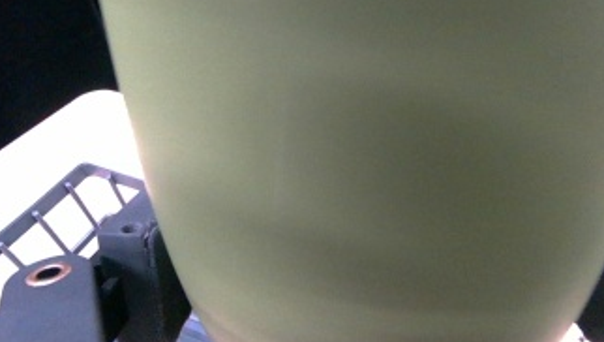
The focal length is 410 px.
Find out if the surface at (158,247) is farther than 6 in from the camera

No.

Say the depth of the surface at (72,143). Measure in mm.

413 mm.

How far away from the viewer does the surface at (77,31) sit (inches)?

42.2 in.

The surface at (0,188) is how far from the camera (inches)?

14.8 in.

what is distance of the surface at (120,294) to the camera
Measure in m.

0.074 m.

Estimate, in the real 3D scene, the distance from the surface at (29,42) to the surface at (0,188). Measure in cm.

79.3 cm.

